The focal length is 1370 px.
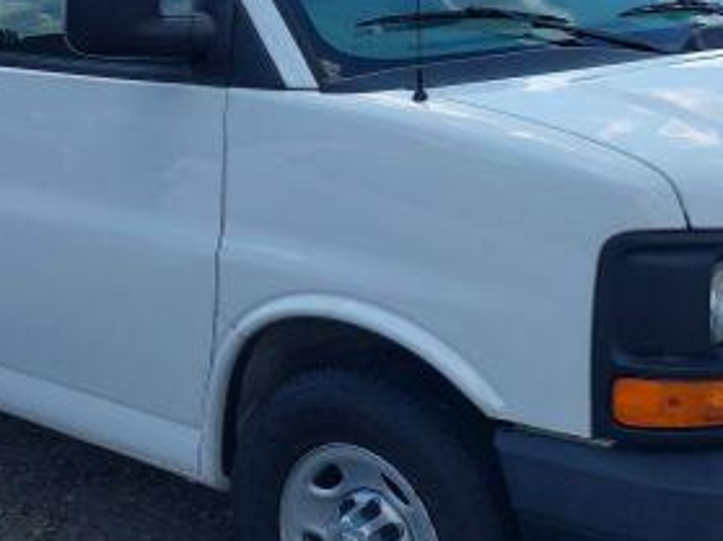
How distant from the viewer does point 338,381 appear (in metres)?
3.02

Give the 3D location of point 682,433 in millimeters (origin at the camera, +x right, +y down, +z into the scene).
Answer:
(610, 310, 2604)

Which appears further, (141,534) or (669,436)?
(141,534)

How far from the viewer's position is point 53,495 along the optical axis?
14.9 ft

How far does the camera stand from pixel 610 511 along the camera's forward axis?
258 centimetres

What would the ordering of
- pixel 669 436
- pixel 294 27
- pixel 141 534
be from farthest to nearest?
pixel 141 534, pixel 294 27, pixel 669 436

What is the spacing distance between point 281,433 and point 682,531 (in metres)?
0.98

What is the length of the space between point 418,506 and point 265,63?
1.04 m

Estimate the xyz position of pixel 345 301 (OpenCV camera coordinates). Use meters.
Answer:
(-0.03, 0.07, 2.95)

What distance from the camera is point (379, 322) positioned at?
2.88m

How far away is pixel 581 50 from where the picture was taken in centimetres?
327

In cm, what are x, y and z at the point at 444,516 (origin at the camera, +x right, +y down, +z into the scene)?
(17, 51, 284)

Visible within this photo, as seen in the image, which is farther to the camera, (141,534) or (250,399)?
(141,534)

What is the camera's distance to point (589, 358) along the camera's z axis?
102 inches

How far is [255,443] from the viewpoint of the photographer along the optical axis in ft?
10.5

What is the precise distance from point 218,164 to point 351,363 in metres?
0.57

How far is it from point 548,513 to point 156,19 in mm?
1367

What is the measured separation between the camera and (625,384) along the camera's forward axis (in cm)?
259

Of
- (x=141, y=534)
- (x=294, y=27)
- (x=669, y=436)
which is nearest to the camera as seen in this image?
(x=669, y=436)

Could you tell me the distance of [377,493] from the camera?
3.06 m

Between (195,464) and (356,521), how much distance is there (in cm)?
52

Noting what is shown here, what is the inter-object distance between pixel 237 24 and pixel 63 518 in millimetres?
1959

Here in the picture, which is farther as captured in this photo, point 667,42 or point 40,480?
point 40,480
